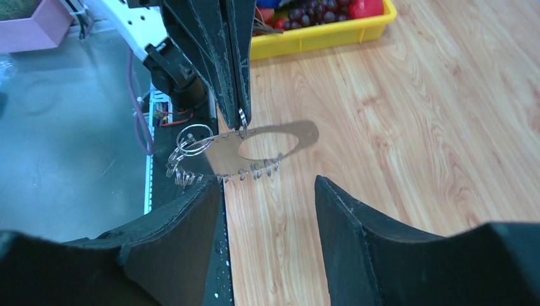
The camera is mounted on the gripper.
Q1. Checking: how far is the surface at (440,116) from my camera right now (centimetres)? Just the number.
A1. 47.4

Q2. The surface at (129,13) is how far from the surface at (371,267) (centimetres)? Just the number.
A2. 42.9

Q3. Work out how far the surface at (129,13) is from the camera's viewpoint. [centimetres] Just the number.
A3. 36.9

